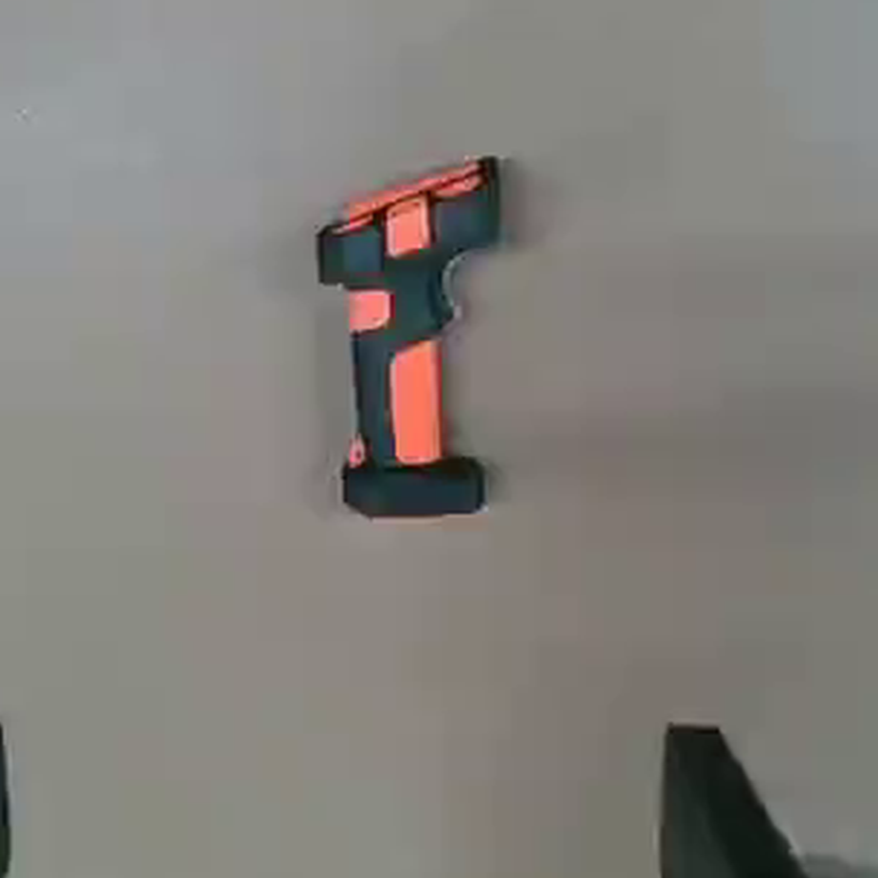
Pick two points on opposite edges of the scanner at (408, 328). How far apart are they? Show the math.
Actual size: about 18.0 cm
Endpoints: (408, 183), (408, 515)
Size in the image = 515 - 183 = 332 px
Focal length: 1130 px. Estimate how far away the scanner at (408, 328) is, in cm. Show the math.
Distance from the camera = focal length * actual size / size in the image = 1130 * 18.0 / 332 = 61.3 cm
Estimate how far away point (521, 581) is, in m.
0.662
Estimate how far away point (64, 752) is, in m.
0.686
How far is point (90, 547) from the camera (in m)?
0.661
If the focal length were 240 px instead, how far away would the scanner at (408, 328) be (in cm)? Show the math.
Distance from the camera = focal length * actual size / size in the image = 240 * 18.0 / 332 = 13.0 cm
